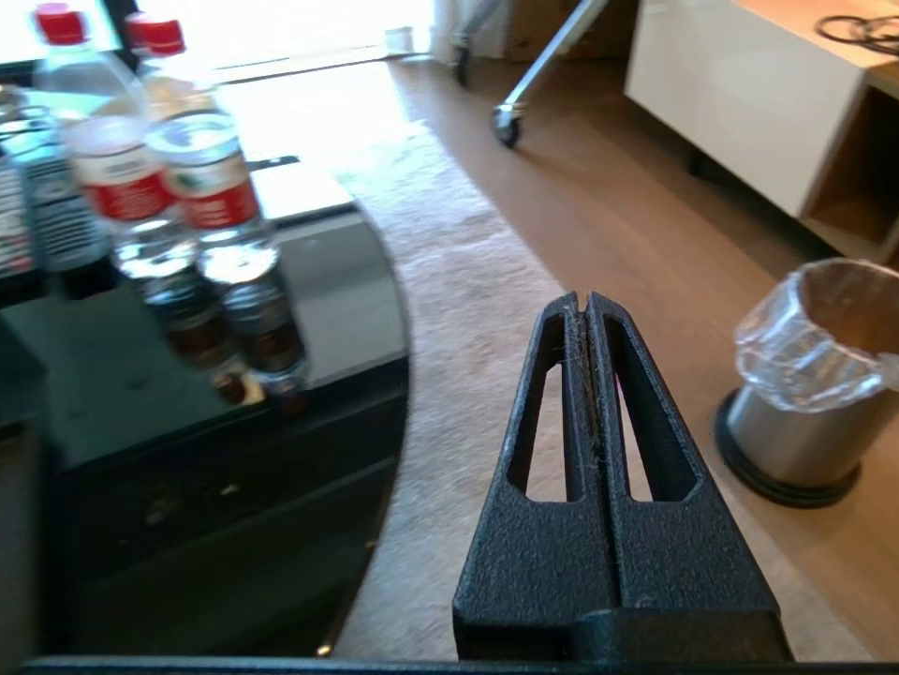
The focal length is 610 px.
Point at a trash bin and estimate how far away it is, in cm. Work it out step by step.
Position in the image: (805, 406)
Opposite edges: (764, 300), (890, 418)
Span in the image = sqrt((890 - 764)**2 + (418 - 300)**2) = 173 px
True span ~ 21.1 cm
Depth = focal length * true span / span in the image = 610 * 21.1 / 173 = 74.4 cm
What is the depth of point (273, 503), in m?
0.40
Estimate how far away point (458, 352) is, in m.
1.07
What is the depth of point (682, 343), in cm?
113.4
